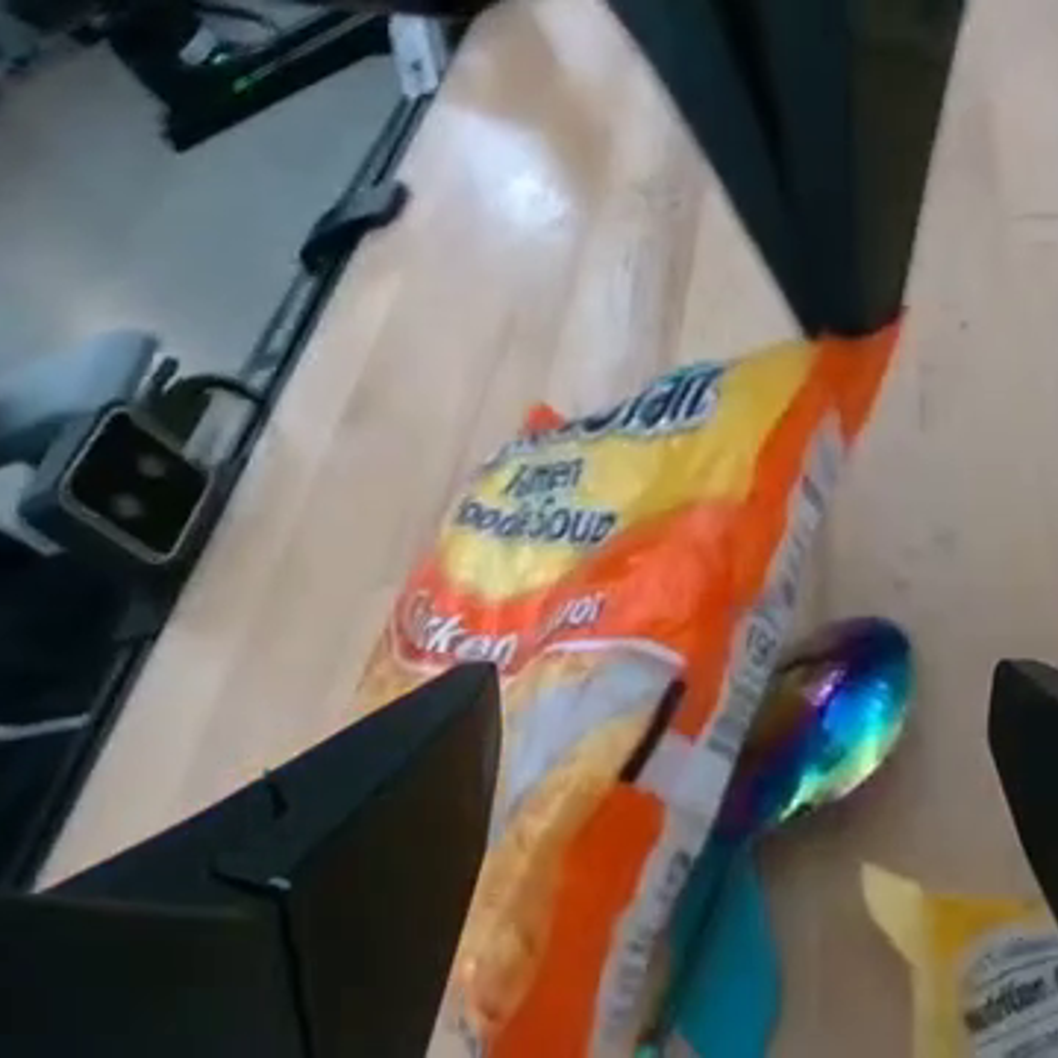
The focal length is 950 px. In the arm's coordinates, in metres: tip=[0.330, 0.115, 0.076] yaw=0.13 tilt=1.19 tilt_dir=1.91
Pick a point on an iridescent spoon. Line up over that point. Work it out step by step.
Iridescent spoon: pixel (815, 733)
Where the gripper would land: (893, 888)
Offset right in the image ≈ -0.007 m
Offset up in the image ≈ 0.026 m
Image right, in the arm's axes = (cos(yaw), sin(yaw)) = (cos(0.13), sin(0.13)) = (0.992, 0.130)
Image up, in the arm's axes = (-sin(yaw), cos(yaw)) = (-0.130, 0.992)
Move = offset right × image right + offset up × image up = -0.007 × (0.992, 0.130) + 0.026 × (-0.130, 0.992) = (-0.010, 0.025) m
Target = tip + move = (0.330, 0.115) + (-0.010, 0.025) = (0.320, 0.140) m
Length of the move = √((-0.010)² + 0.025²) = 0.027 m
Already lined up (within 0.02 m)? 0.027 ≥ 0.02, so no
